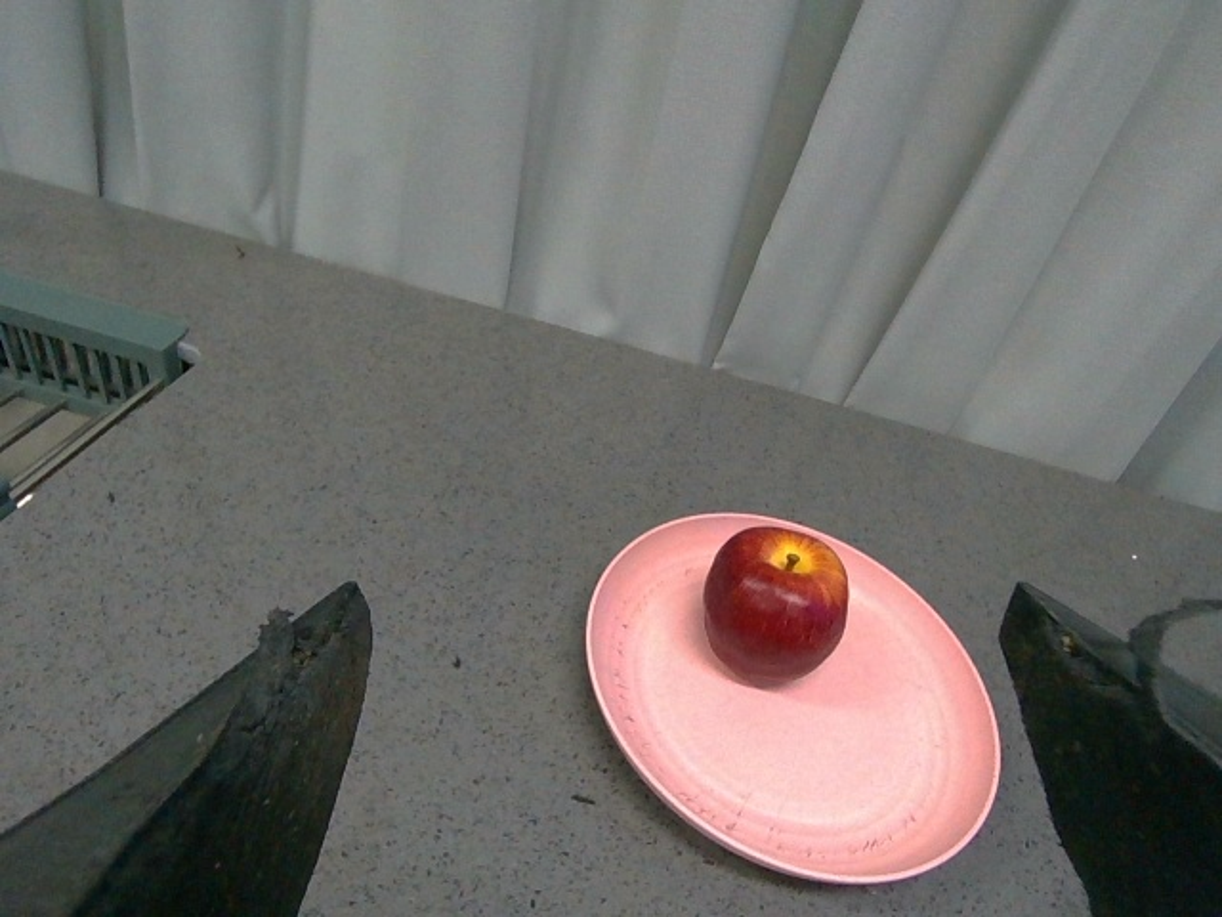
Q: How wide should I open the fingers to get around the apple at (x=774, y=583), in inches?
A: 2.8 in
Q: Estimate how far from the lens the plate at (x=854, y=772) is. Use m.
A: 0.387 m
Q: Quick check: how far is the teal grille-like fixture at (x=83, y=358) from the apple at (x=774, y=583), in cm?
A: 53.9 cm
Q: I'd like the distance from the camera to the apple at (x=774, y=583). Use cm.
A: 38.1 cm
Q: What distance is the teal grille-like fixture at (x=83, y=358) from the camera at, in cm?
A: 57.4 cm
